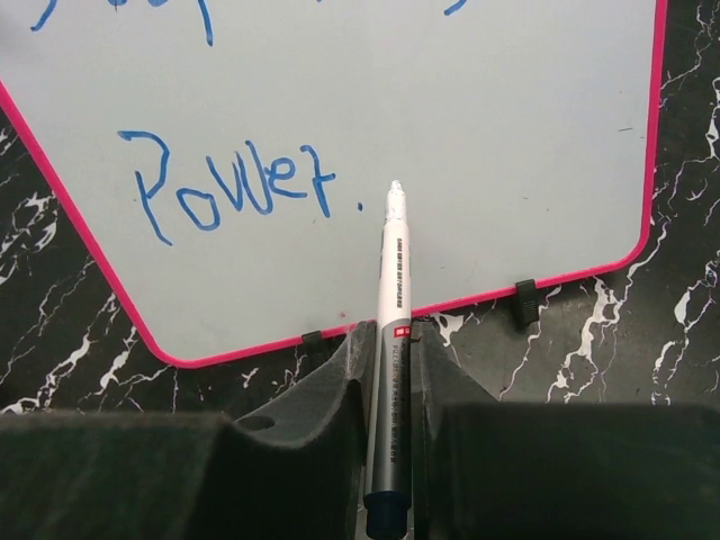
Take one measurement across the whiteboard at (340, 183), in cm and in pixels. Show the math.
Real span: about 34.9 cm
Endpoints: (50, 183), (650, 183)
Span in the image = 650 - 50 = 600 px
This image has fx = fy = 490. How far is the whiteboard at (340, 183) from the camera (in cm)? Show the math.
Depth = focal length * real span / span in the image = 490 * 34.9 / 600 = 28.5 cm
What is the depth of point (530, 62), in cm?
25.9
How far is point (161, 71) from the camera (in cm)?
24.4
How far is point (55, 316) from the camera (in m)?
0.378
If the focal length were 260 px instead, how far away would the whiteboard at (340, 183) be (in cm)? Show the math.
Depth = focal length * real span / span in the image = 260 * 34.9 / 600 = 15.1 cm
